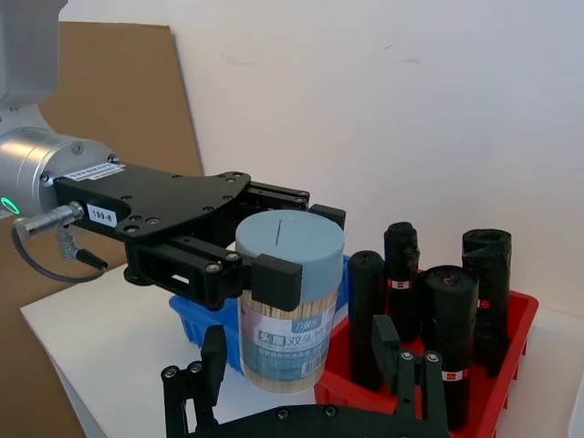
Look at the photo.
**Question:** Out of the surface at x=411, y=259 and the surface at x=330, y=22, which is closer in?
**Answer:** The surface at x=411, y=259 is the nearer one.

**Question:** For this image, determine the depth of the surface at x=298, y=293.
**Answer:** It's about 13.7 centimeters away.

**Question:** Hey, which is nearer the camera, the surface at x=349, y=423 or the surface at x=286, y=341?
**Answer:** The closer one is the surface at x=349, y=423.

